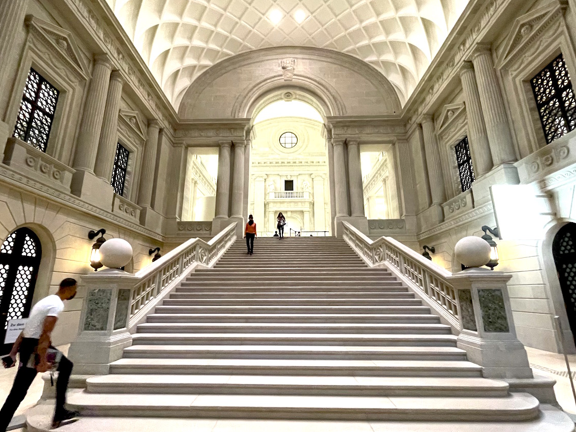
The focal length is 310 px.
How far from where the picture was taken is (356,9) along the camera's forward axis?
565 inches

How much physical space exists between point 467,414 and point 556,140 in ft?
23.5

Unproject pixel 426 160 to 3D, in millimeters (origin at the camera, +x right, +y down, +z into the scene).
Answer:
(6072, -2472, 13886)

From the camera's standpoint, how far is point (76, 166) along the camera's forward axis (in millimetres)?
8983

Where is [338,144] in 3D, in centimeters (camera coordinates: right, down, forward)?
(254, -362, 1584)

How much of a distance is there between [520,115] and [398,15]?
7.76 m

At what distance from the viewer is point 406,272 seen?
286 inches

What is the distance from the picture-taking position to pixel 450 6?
1145cm

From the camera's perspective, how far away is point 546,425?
10.3 ft

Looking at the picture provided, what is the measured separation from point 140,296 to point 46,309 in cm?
253

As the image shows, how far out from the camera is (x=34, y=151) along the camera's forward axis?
720cm

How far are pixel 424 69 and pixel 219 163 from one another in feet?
34.3

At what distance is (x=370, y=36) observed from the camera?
50.4ft

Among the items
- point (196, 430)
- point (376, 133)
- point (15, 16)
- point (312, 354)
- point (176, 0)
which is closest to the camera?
point (196, 430)

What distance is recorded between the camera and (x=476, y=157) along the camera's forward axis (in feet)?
32.8

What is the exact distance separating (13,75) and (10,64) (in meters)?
0.64

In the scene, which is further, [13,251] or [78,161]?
[78,161]

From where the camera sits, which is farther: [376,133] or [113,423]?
[376,133]

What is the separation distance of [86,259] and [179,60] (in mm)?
10924

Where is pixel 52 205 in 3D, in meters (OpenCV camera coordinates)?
(-5.79, -0.26, 7.46)

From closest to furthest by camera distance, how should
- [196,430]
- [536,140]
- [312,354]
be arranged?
1. [196,430]
2. [312,354]
3. [536,140]

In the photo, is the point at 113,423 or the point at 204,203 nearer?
the point at 113,423

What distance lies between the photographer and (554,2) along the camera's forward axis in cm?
755
